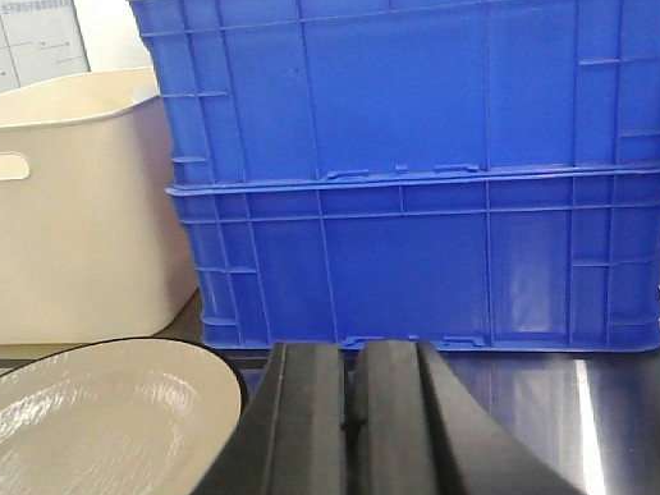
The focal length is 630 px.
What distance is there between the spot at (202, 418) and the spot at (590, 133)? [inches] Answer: 13.6 inches.
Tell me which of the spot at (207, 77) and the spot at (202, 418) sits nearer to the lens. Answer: The spot at (202, 418).
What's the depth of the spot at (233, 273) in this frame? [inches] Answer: 22.6 inches.
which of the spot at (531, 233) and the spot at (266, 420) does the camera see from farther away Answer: The spot at (531, 233).
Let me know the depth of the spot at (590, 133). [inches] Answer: 18.4 inches.
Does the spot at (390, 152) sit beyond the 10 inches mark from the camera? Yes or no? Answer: Yes.
